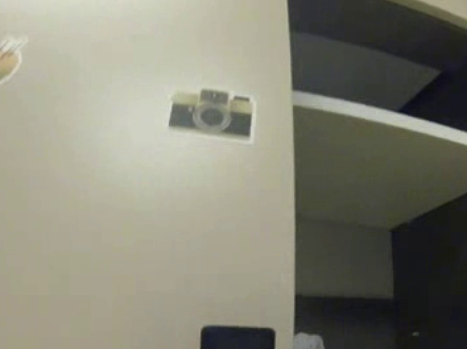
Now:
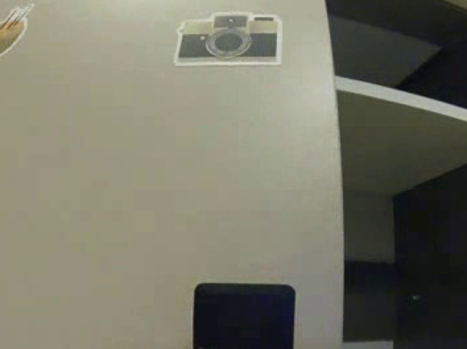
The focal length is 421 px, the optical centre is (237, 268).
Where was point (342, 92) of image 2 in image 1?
[344, 121]
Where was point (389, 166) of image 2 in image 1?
[390, 197]
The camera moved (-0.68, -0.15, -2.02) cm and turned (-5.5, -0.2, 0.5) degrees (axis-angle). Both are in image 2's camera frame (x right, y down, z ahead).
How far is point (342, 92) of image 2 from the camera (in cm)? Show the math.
In image 1: (344, 121)
Lens distortion: too large to triangulate
Estimated depth: about 29.9 cm
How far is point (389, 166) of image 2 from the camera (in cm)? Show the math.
In image 1: (390, 197)
Lens distortion: too large to triangulate
Estimated depth: about 46.2 cm
